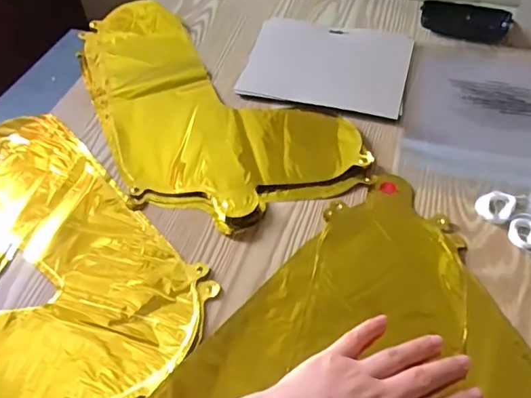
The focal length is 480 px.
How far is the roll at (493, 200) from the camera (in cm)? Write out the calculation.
Endpoints: (474, 207), (516, 207)
True span ≈ 3.9 cm
Apparent span = 516 - 474 = 42 px
Depth = focal length · true span / apparent span = 480 · 3.9 / 42 = 44.6 cm
